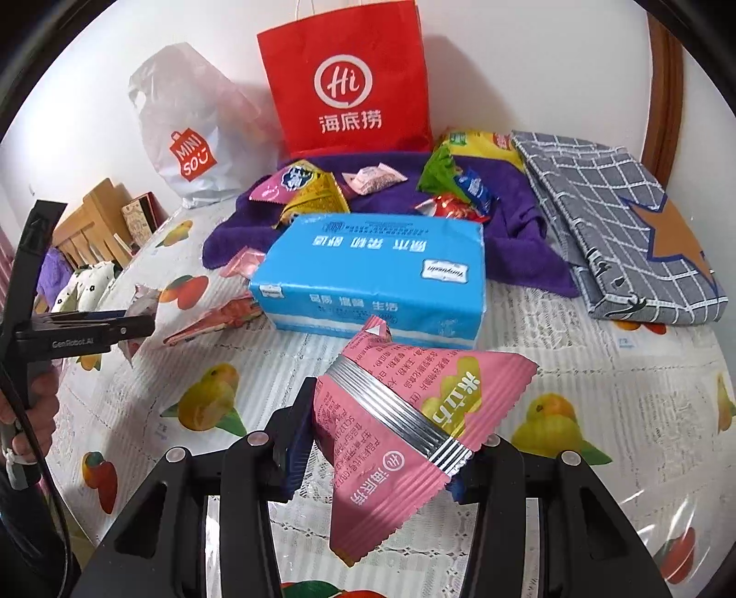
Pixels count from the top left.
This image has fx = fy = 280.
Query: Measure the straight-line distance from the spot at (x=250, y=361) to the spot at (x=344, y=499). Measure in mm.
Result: My estimate is 163 mm.
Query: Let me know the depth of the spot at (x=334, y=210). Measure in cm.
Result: The spot at (x=334, y=210) sits about 27 cm away.
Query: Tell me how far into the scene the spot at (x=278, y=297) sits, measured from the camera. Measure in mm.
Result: Roughly 183 mm from the viewpoint.
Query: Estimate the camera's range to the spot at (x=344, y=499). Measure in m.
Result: 0.07 m or so.
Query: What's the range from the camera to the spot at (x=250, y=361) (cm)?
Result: 21 cm from the camera.
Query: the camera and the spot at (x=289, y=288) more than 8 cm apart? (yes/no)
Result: yes
